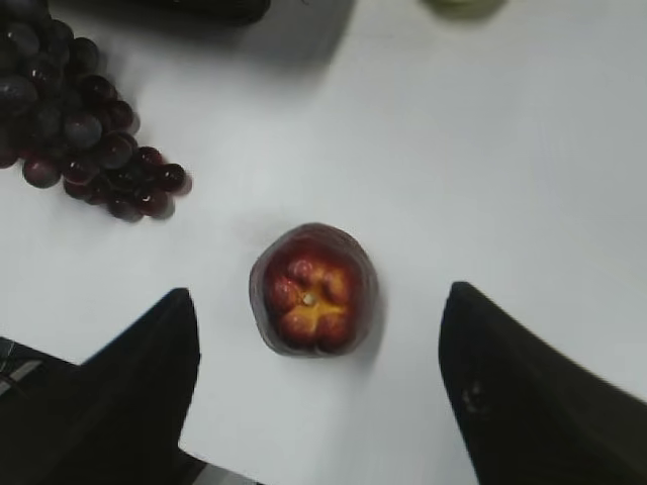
If the arm swaps the places of the dark red apple-like fruit @ 313,289 and the grape @ 76,125, which way does the grape @ 76,125 travel in the image, left or right? Return JSON.
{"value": "right"}
Scanning the photo from its right edge to its left, does the centre come before or after the grape @ 76,125? Return JSON.
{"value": "before"}
